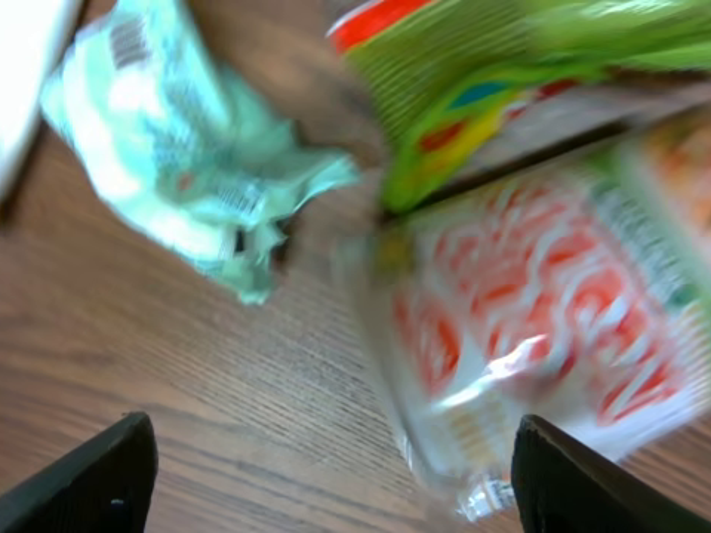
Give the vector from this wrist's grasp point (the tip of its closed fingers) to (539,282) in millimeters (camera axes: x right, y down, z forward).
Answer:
(54, -30, 35)

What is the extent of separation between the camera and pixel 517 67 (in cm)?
13.5

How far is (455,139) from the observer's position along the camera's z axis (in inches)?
6.04

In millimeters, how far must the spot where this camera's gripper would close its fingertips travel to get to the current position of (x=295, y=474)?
144

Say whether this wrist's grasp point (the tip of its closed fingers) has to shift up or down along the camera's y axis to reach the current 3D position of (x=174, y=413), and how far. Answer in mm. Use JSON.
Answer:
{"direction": "down", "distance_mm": 36}

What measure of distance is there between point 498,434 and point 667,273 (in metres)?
0.06

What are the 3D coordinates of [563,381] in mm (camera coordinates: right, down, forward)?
(55, 30, 129)

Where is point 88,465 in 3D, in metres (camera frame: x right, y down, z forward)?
(-0.040, 0.030, 0.069)

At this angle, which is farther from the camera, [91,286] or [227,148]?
[91,286]

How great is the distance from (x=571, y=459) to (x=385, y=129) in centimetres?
13.3

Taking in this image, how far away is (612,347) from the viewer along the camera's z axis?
127 mm

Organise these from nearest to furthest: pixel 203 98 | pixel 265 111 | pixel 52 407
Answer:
pixel 203 98
pixel 265 111
pixel 52 407

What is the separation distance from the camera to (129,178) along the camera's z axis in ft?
0.50

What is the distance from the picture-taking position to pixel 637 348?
12.7 centimetres

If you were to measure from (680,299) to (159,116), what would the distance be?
15.9 cm

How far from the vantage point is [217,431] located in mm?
224

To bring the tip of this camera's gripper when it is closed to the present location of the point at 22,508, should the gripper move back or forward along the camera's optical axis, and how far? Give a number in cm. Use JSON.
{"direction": "back", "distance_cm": 3.7}

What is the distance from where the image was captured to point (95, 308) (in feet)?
0.72

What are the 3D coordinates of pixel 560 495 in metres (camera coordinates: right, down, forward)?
(0.032, 0.036, 0.077)

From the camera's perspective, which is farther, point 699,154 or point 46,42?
point 46,42

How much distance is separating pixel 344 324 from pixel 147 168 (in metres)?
0.10

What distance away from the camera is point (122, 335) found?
220 millimetres

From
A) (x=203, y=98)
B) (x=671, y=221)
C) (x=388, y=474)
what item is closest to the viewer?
(x=671, y=221)

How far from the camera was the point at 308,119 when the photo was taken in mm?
182

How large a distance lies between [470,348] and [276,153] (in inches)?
3.59

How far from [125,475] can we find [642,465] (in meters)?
0.20
